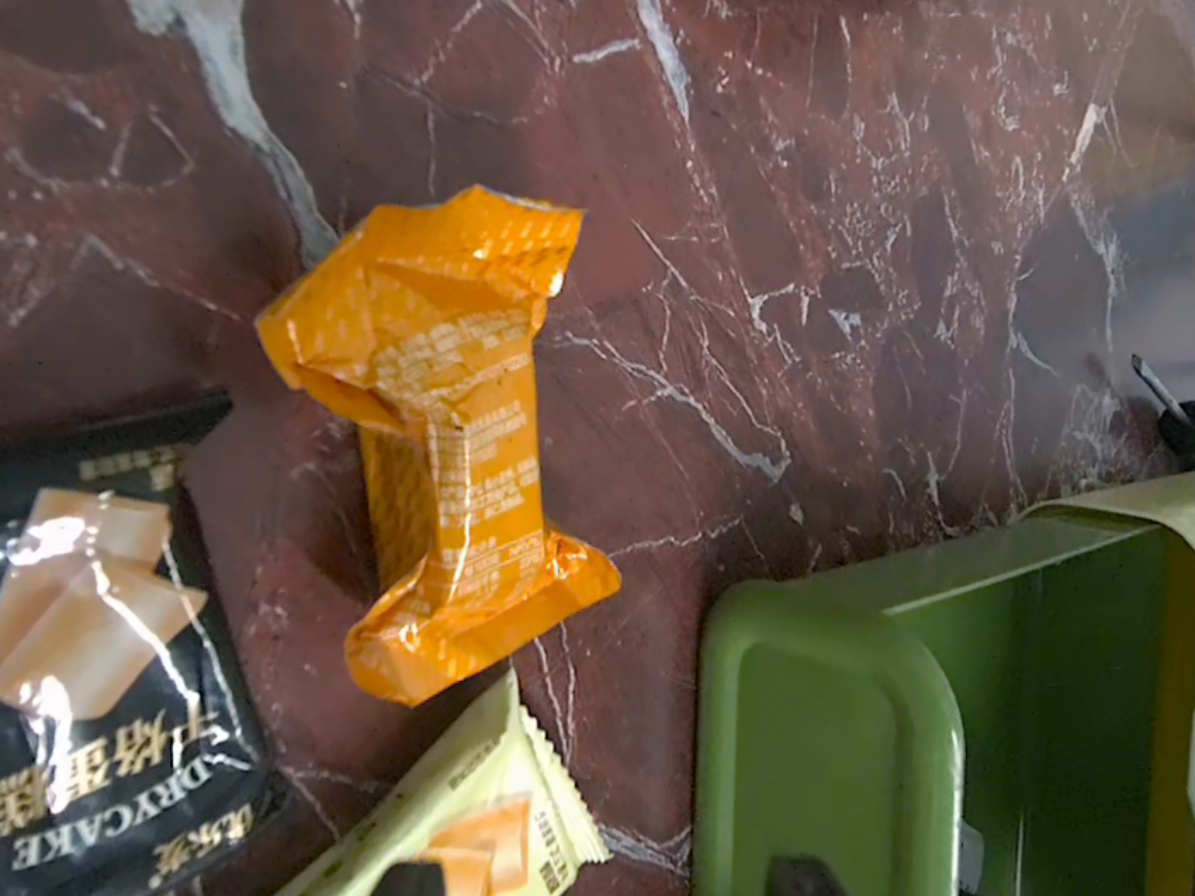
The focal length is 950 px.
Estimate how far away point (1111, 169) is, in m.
0.43
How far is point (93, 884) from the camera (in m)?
0.14
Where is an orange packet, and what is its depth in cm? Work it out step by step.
Location: (402, 335)
Endpoints: (403, 208), (519, 646)
Size in the image = sqrt((519 - 403)^2 + (646 - 208)^2) = 453 px
Real size: about 8.4 cm
Distance from the camera = focal length * real size / size in the image = 950 * 8.4 / 453 = 17.6 cm
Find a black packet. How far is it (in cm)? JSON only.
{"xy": [103, 774], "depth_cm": 14.2}
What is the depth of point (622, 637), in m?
0.23
